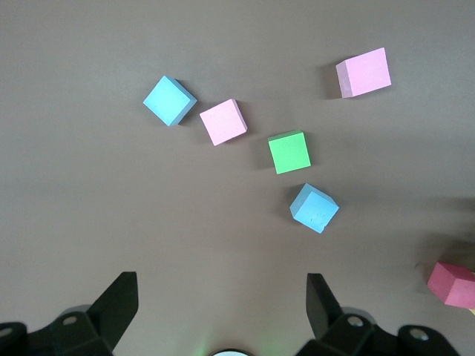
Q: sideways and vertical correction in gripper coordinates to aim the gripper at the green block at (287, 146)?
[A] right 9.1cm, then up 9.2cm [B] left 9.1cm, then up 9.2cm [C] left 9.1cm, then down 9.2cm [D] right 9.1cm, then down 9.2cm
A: [A] right 9.1cm, then up 9.2cm
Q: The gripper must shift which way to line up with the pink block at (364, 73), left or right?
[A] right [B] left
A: [A] right
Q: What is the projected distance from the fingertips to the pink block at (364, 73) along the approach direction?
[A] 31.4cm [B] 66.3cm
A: [A] 31.4cm
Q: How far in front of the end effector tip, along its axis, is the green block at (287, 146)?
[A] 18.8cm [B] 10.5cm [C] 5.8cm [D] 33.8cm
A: [D] 33.8cm
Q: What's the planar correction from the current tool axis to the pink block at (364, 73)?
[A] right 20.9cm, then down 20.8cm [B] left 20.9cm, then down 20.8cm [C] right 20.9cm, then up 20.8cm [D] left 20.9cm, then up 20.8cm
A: [C] right 20.9cm, then up 20.8cm
